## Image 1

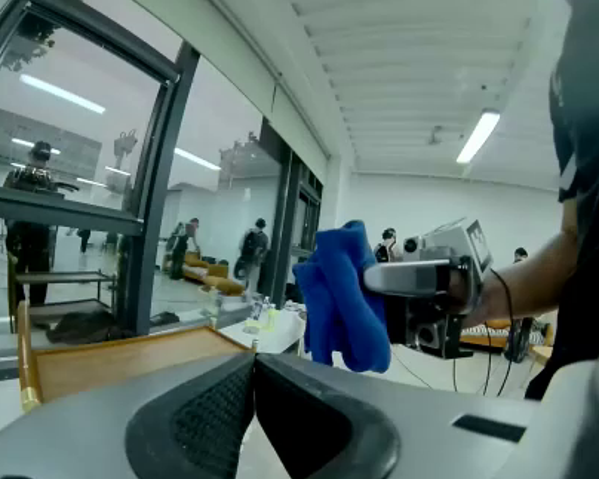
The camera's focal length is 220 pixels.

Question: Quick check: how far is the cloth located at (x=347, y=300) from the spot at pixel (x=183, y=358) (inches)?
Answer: 25.9 inches.

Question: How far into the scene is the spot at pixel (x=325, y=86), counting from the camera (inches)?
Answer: 86.2 inches.

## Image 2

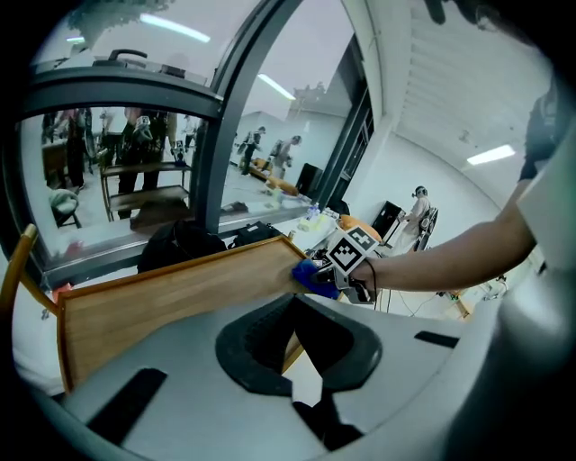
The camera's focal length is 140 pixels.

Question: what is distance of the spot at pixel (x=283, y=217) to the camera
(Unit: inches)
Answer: 52.8 inches.

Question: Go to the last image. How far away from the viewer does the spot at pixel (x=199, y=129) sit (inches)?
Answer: 17.5 inches.

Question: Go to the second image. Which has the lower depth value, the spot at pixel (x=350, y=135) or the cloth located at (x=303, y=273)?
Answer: The cloth located at (x=303, y=273).

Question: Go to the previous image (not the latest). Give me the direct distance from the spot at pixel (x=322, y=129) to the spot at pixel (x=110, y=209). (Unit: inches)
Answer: 103.0 inches.

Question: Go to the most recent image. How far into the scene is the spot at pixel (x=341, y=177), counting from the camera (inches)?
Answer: 83.4 inches.

